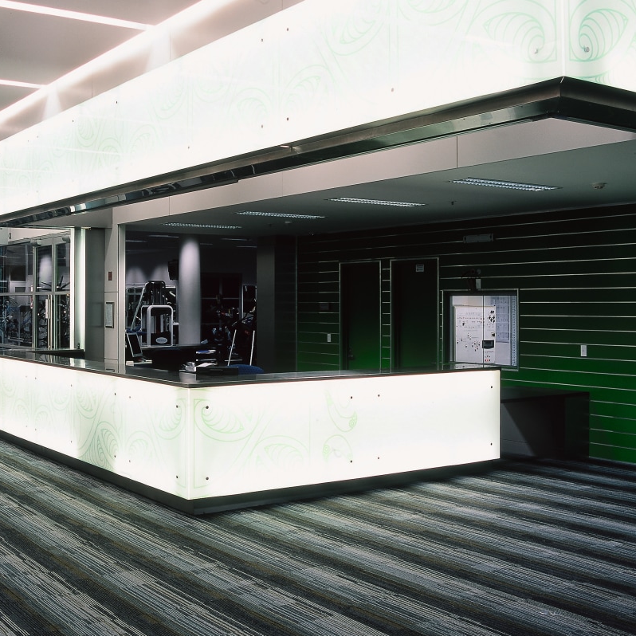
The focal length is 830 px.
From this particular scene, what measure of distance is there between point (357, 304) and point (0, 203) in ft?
16.2

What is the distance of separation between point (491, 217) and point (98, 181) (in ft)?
15.3

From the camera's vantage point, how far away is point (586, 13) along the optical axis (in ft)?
10.8

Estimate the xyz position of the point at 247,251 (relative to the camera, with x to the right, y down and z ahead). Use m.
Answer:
(-1.73, -1.63, 20.19)

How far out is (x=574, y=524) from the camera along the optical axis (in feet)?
19.2

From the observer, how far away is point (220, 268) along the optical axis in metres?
19.8

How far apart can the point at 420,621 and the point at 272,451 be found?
2.33 m

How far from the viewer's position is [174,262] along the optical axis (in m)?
19.3

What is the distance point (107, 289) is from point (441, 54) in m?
8.07

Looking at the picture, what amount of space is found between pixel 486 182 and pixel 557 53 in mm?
3514

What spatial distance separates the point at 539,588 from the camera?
4.50 meters

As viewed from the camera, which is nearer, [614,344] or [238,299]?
[614,344]

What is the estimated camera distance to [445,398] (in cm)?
719

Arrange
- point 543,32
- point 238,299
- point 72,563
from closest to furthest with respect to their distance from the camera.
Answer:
point 543,32
point 72,563
point 238,299

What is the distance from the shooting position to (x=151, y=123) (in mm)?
6000

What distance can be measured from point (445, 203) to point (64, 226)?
199 inches

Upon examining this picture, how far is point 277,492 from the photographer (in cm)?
618

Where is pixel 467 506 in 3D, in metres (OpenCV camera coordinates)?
(1.09, 1.38, 6.27)

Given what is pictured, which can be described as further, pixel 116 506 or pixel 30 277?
pixel 30 277

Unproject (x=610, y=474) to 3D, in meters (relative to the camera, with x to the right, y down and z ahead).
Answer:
(2.58, 1.38, 7.66)

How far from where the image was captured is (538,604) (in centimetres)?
427

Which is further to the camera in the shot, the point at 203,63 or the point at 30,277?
the point at 30,277

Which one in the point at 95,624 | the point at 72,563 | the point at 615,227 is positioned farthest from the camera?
the point at 615,227
